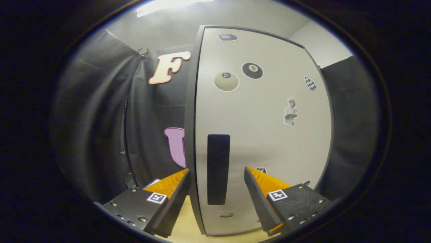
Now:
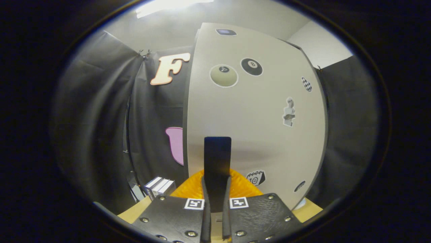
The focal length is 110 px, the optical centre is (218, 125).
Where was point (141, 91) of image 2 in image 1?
[139, 90]
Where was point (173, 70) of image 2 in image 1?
[172, 68]
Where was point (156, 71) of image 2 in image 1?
[155, 70]
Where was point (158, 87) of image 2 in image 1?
[156, 86]
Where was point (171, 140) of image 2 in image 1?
[170, 142]
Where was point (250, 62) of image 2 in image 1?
[250, 66]
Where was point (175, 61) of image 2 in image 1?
[174, 60]
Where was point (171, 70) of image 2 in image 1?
[170, 68]
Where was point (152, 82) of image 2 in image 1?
[150, 81]
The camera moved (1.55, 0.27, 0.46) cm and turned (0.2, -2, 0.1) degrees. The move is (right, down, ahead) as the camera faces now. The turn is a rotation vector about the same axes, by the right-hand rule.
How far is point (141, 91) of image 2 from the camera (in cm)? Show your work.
Match in image 1: (139, 90)
Lens distortion: too large to triangulate
Depth: about 62.6 cm
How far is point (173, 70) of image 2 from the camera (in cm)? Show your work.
Match in image 1: (172, 68)
Lens distortion: too large to triangulate
Depth: about 63.8 cm
